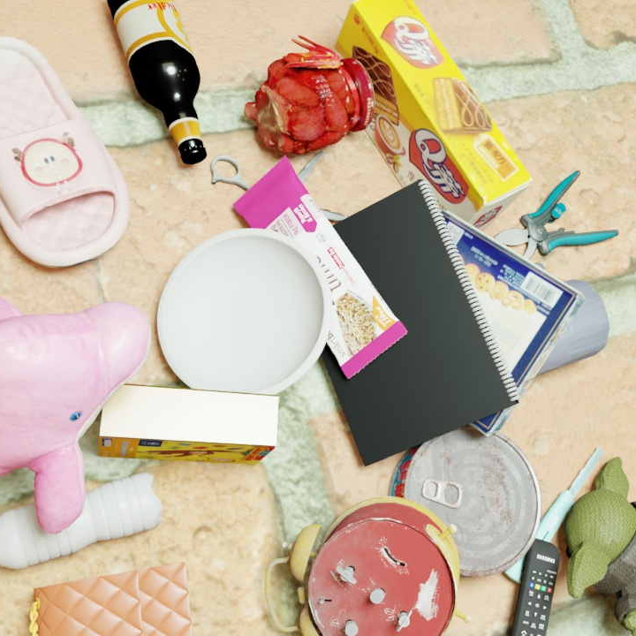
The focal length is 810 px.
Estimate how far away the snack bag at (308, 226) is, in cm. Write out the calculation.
Endpoints: (256, 182), (378, 356)
Real size ~ 18.7 cm
Apparent size = sqrt((378 - 256)**2 + (356 - 182)**2) = 213 px
Depth = focal length * real size / apparent size = 810 * 18.7 / 213 = 71.1 cm
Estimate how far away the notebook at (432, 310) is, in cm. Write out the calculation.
Endpoints: (353, 214), (447, 433)
Real size ~ 20.6 cm
Apparent size = sqrt((447 - 353)**2 + (433 - 214)**2) = 238 px
Depth = focal length * real size / apparent size = 810 * 20.6 / 238 = 70.1 cm
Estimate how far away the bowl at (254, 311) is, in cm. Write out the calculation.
Endpoints: (157, 311), (331, 311)
Real size ~ 14.9 cm
Apparent size = 331 - 157 = 174 px
Depth = focal length * real size / apparent size = 810 * 14.9 / 174 = 69.4 cm
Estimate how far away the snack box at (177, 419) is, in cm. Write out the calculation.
Endpoints: (99, 419), (277, 429)
Real size ~ 14.0 cm
Apparent size = sqrt((277 - 99)**2 + (429 - 419)**2) = 178 px
Depth = focal length * real size / apparent size = 810 * 14.0 / 178 = 63.7 cm
